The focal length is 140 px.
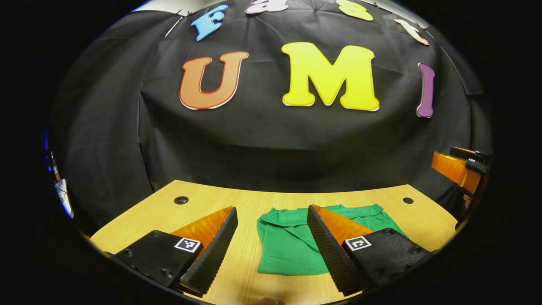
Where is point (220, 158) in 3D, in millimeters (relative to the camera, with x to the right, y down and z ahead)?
(-187, 18, 478)

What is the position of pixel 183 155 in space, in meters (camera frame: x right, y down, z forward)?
(-0.378, 0.007, 0.500)

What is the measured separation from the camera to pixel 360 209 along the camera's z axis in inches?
13.32

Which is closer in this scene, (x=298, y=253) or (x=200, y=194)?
(x=298, y=253)

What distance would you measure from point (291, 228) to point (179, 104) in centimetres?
61.6

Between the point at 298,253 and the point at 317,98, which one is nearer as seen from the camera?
the point at 298,253

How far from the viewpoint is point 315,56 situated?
1.140ft

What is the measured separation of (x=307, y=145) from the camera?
0.424m

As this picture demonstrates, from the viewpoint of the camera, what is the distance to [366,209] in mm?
328

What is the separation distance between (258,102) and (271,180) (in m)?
0.307

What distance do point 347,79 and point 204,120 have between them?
533 mm

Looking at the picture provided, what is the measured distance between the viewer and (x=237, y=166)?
47.7cm

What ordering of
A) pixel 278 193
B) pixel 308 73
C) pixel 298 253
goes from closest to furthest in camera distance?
pixel 298 253 → pixel 308 73 → pixel 278 193

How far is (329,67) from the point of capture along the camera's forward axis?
1.150ft

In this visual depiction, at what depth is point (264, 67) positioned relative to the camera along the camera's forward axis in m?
0.384

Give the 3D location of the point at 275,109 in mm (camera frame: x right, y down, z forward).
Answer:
(15, -160, 412)

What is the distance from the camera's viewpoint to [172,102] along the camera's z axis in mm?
422

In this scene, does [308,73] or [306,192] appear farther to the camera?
[306,192]

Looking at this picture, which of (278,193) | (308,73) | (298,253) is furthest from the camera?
(278,193)

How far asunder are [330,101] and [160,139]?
749mm

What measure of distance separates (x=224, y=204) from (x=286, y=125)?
34.9cm

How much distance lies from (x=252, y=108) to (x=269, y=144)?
0.475ft

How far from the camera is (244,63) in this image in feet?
1.255
